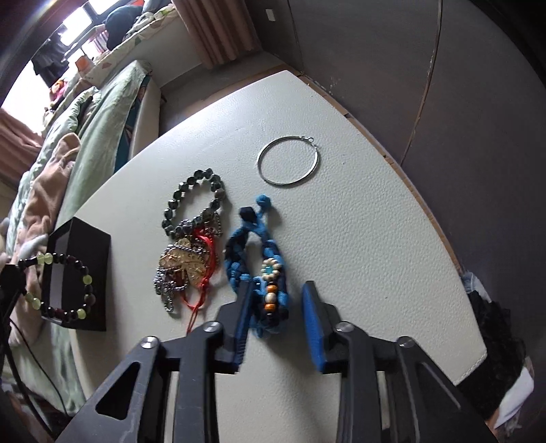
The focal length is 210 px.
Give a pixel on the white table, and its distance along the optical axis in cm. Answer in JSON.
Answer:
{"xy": [358, 239], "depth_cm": 12.5}

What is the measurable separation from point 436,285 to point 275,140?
16.5cm

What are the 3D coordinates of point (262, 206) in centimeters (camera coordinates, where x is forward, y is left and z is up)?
(14.4, 0.9, 1.9)

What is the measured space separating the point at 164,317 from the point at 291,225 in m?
0.123

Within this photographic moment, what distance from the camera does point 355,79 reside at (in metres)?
0.536

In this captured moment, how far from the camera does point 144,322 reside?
0.144 m

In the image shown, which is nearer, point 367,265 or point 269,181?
point 367,265

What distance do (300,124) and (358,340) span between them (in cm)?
17.2

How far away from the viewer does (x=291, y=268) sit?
0.131 metres

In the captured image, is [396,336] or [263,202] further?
[263,202]

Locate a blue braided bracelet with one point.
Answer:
(266, 258)

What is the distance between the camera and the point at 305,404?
97 mm

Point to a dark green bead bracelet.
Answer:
(195, 201)

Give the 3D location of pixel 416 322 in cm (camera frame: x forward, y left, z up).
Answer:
(9.7, -8.4, -5.2)

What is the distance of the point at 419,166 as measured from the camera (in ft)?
1.606

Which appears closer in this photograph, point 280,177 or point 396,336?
point 396,336

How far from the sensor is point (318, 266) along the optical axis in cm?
12.7

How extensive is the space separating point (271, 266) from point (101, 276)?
195 millimetres

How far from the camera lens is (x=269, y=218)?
0.482 ft

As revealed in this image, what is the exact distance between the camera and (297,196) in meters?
0.147

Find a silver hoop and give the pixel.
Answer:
(288,159)
